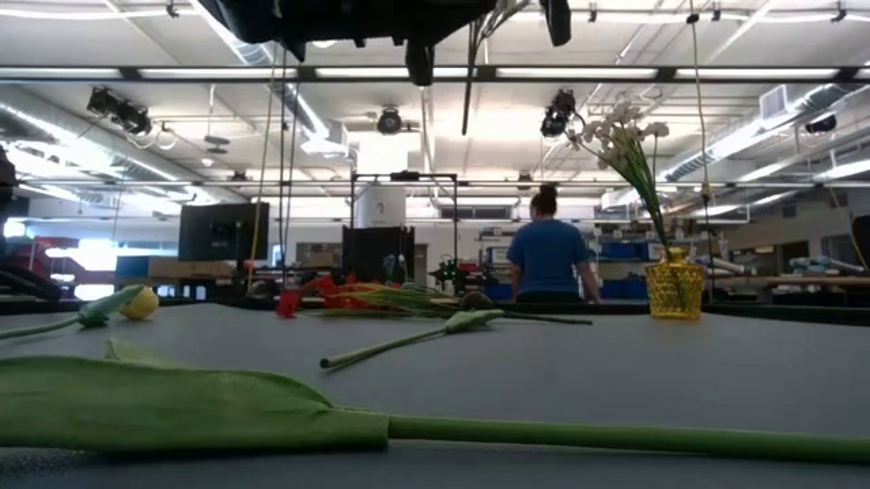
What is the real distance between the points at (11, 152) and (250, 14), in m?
0.26
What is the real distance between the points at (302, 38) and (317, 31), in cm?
2.2
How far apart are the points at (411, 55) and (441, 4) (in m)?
0.09
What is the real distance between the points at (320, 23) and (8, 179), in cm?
32.4
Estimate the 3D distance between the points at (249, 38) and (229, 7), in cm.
4.6
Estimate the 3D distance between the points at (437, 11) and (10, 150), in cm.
42.0
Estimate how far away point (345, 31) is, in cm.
45.4
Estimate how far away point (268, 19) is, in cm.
45.6
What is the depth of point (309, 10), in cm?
44.0
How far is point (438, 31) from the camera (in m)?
0.45
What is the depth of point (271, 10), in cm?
44.9
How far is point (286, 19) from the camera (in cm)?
44.7
